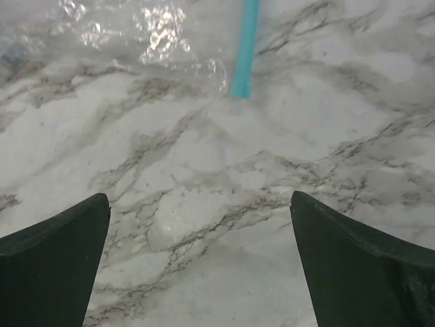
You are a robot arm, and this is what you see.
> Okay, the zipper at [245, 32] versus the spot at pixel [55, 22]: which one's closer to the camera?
The zipper at [245, 32] is closer to the camera.
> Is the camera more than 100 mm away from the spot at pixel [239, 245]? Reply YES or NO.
YES
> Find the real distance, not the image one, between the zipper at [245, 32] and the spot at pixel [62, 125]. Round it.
Estimated: 21 cm.
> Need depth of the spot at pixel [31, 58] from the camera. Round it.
The camera is 34 cm from the spot at pixel [31, 58].
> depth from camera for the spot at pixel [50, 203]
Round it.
30 cm or so.
